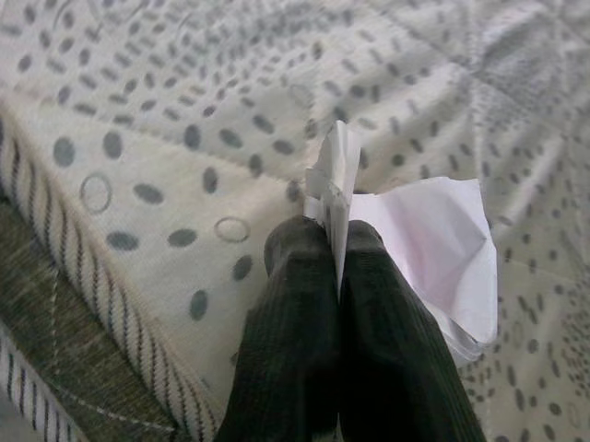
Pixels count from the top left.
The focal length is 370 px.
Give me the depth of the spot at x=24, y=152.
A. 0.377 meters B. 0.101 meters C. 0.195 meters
B. 0.101 meters
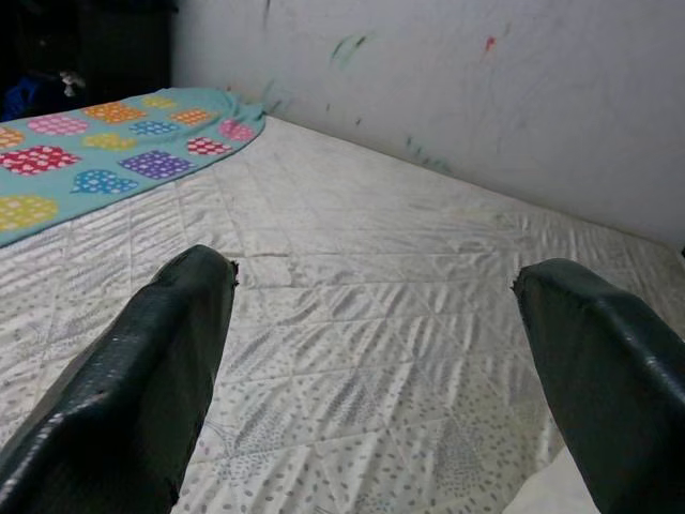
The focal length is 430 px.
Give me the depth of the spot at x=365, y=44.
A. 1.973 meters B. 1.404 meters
B. 1.404 meters
